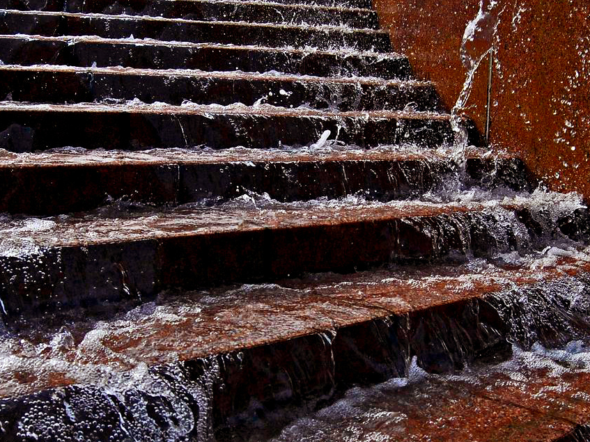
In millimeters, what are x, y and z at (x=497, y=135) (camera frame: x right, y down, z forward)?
(1384, -585, 4586)

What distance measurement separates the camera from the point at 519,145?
4.39m

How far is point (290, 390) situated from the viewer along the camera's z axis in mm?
2182

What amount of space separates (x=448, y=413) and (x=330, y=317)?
0.52 meters

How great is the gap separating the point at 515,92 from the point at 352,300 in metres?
2.48

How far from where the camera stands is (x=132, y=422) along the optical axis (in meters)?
1.87

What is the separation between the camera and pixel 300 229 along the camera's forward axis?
2890mm

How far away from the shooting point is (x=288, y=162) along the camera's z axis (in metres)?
3.55

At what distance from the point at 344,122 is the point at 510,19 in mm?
1307

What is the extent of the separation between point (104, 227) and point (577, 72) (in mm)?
2861

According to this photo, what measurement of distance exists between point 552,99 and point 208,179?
2229 millimetres

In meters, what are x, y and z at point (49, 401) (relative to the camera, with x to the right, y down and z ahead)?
(-0.65, 0.48, 1.78)

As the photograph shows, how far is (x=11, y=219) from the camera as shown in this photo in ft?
9.07

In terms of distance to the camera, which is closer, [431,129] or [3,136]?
[3,136]

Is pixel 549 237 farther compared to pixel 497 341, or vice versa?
pixel 549 237

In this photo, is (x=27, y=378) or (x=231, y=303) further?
(x=231, y=303)

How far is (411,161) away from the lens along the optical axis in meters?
3.90

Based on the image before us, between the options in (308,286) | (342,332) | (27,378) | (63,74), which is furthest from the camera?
(63,74)

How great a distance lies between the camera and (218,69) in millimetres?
5059

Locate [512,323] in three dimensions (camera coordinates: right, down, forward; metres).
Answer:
(0.90, 0.42, 2.73)

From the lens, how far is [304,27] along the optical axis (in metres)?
5.78

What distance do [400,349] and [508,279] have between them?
770 millimetres

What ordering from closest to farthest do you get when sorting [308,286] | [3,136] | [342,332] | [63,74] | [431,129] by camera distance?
[342,332] → [308,286] → [3,136] → [63,74] → [431,129]
